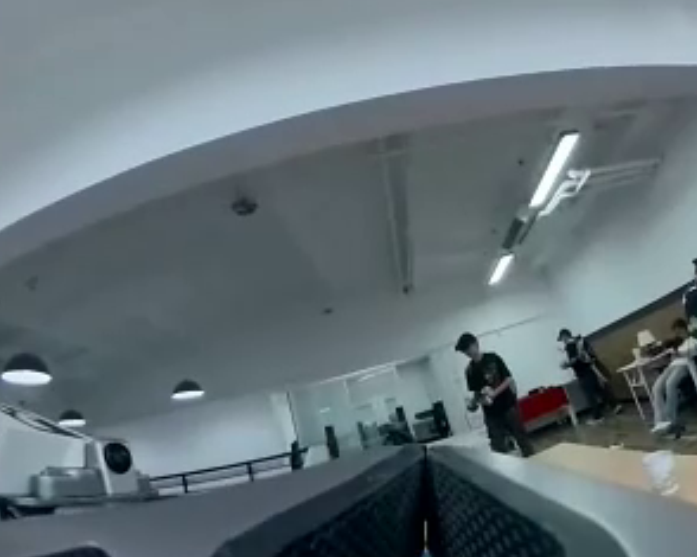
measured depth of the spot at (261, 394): 6.22 meters
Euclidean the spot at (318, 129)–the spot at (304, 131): 0.05 meters
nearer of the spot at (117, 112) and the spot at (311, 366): the spot at (117, 112)
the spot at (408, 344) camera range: 6.23 meters
